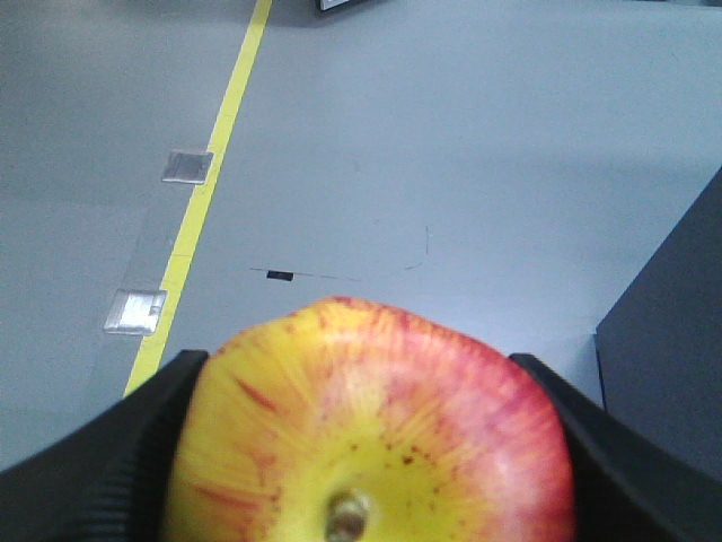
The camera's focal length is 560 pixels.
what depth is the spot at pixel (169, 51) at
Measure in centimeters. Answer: ~183.5 cm
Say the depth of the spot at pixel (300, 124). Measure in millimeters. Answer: ~1632 mm
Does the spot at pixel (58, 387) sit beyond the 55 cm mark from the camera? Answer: Yes
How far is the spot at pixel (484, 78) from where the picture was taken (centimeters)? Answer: ~171.6 cm
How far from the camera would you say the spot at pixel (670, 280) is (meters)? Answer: ~0.906 m
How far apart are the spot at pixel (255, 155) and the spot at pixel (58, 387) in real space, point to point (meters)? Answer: ~0.759 m
